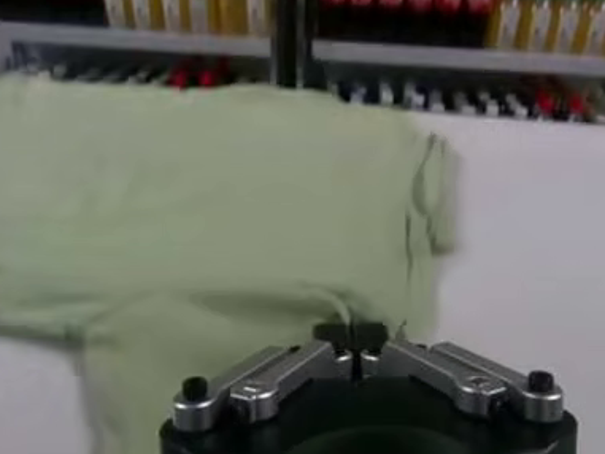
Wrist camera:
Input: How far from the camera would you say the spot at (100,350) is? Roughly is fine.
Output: 11 inches
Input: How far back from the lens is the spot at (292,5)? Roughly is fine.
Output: 47 inches
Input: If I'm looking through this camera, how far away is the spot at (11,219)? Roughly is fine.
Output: 16 inches
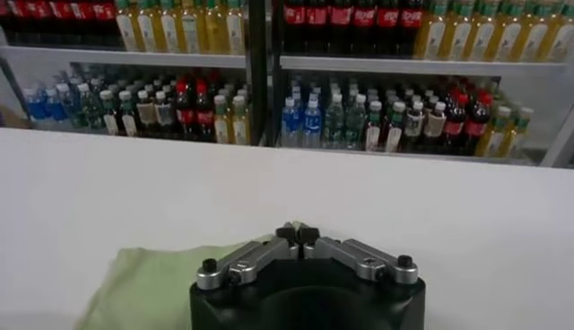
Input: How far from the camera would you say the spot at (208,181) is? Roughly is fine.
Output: 11 inches
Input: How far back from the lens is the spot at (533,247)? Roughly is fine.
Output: 9 inches
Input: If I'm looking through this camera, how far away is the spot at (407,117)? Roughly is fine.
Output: 40 inches
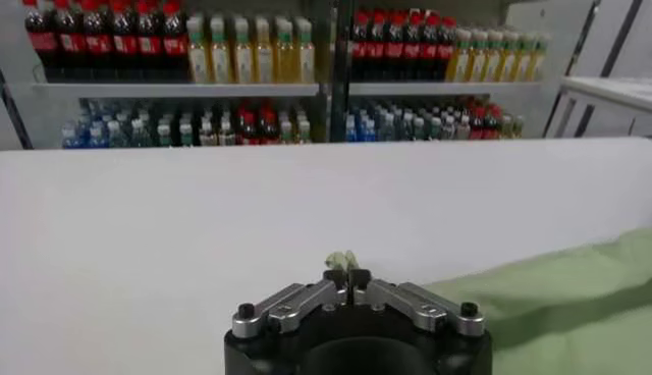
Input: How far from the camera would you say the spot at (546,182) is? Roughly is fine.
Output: 20 inches
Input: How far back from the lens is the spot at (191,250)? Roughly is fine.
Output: 13 inches
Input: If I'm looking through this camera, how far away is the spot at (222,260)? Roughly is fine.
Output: 12 inches
